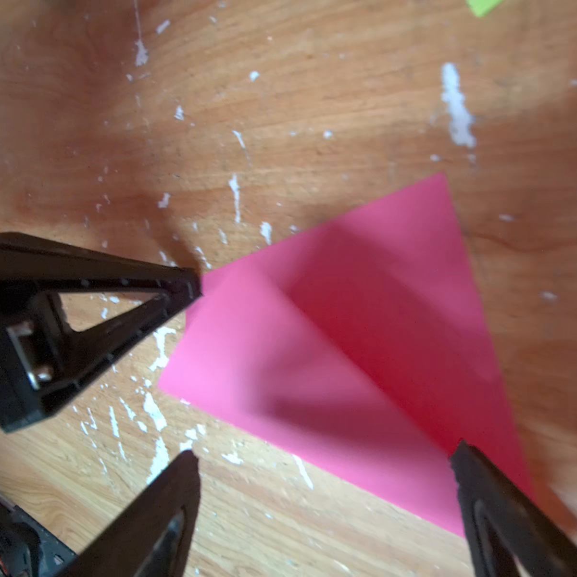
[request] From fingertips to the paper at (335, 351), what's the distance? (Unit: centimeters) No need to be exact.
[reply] I estimate 5 cm.
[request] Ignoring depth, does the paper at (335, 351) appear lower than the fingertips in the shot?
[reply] No.
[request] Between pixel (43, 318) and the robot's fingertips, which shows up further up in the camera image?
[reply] In the camera image, pixel (43, 318) appears further up.
